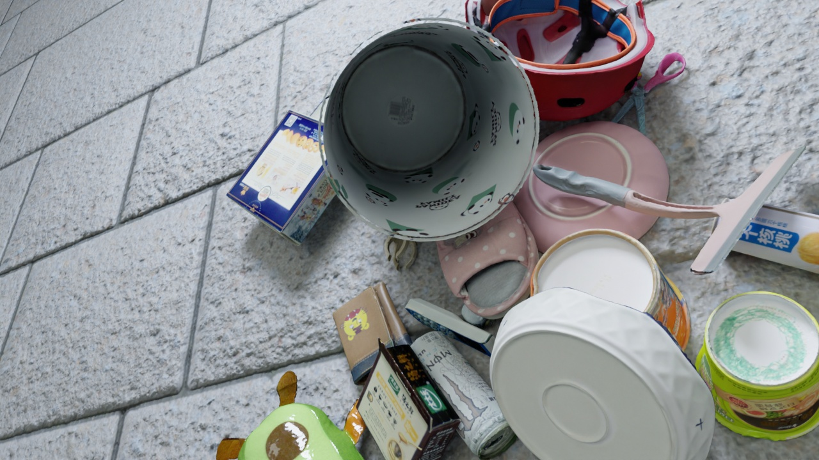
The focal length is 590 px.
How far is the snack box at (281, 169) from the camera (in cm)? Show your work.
Edges: (316, 121), (249, 212)
Actual span across the view ~ 17.8 cm
Apparent span = sqrt((316 - 249)**2 + (212 - 121)**2) = 113 px
Depth = focal length * actual span / apparent span = 590 * 17.8 / 113 = 92.9 cm
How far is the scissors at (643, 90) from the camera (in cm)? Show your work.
Edges: (683, 57), (638, 130)
Actual span across the view ~ 10.9 cm
Apparent span = sqrt((683 - 638)**2 + (130 - 57)**2) = 86 px
Depth = focal length * actual span / apparent span = 590 * 10.9 / 86 = 74.8 cm
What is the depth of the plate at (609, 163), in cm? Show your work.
Edges: (516, 195), (668, 194)
Actual span across the view ~ 18.4 cm
Apparent span = sqrt((668 - 516)**2 + (195 - 194)**2) = 152 px
Depth = focal length * actual span / apparent span = 590 * 18.4 / 152 = 71.4 cm
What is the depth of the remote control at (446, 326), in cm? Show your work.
Edges: (407, 303), (492, 345)
Actual span across the view ~ 11.4 cm
Apparent span = sqrt((492 - 407)**2 + (345 - 303)**2) = 95 px
Depth = focal length * actual span / apparent span = 590 * 11.4 / 95 = 70.8 cm
